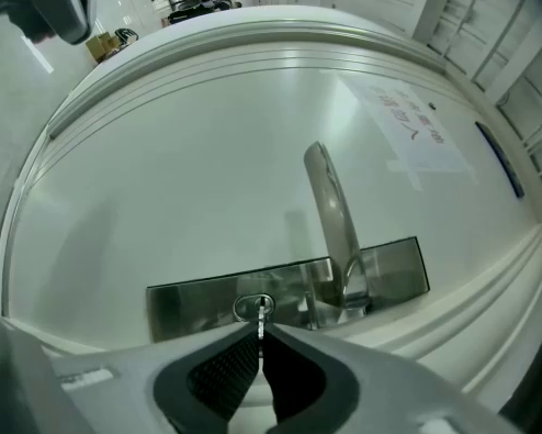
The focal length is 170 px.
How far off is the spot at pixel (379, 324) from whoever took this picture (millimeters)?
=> 130 millimeters from the camera.
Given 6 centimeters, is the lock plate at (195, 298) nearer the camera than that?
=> no
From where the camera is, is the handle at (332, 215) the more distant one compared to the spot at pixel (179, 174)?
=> no
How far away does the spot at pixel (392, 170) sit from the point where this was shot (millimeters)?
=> It's 209 millimeters away.
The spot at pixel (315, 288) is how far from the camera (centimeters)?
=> Approximately 14.5 centimeters.
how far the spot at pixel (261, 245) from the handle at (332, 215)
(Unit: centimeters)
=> Around 8.4 centimeters, point to point.
